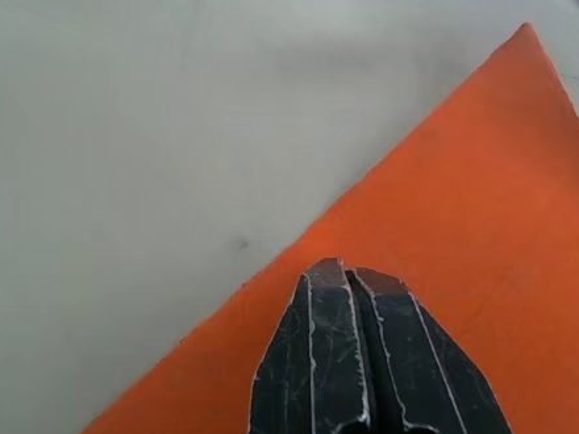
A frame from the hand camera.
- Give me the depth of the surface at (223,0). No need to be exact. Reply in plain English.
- The surface at (223,0) is at a depth of 5 inches.
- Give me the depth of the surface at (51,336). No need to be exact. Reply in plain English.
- The surface at (51,336) is at a depth of 4 inches.
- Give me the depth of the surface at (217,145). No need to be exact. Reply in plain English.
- The surface at (217,145) is at a depth of 5 inches.
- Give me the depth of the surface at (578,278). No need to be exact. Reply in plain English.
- The surface at (578,278) is at a depth of 5 inches.
